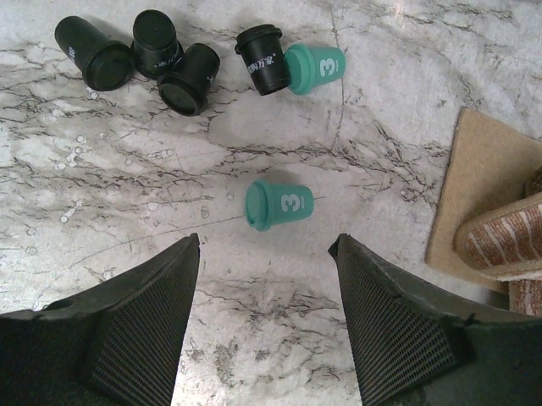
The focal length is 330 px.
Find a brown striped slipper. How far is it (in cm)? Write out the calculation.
Pixel: (500, 243)
Edges: (497, 209), (497, 279)
Apparent span = 279 − 209 = 70 px
Real span ≈ 5.6 cm
Depth = focal length × real span / apparent span = 330 × 5.6 / 70 = 26.4 cm
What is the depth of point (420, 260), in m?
0.281
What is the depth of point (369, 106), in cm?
28.2
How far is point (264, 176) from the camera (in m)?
0.255
